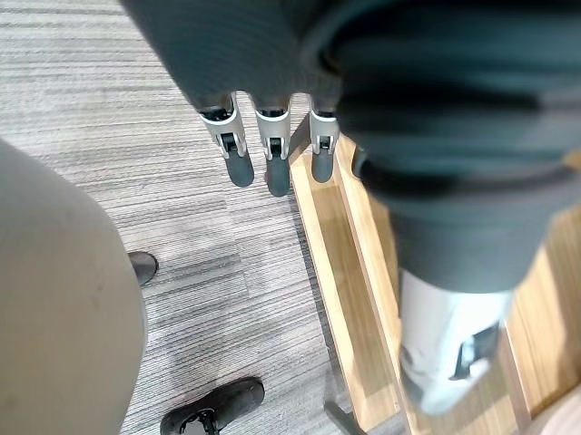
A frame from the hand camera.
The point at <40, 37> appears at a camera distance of 462 mm.
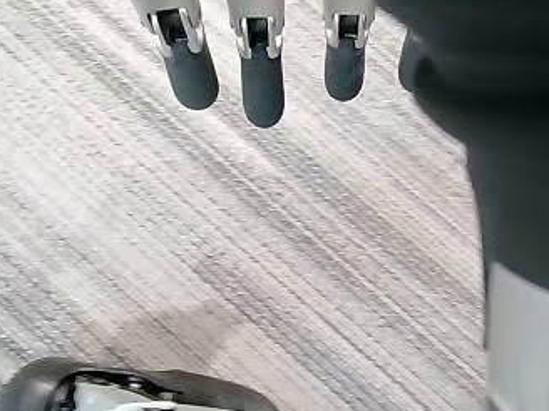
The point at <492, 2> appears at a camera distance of 45 mm.
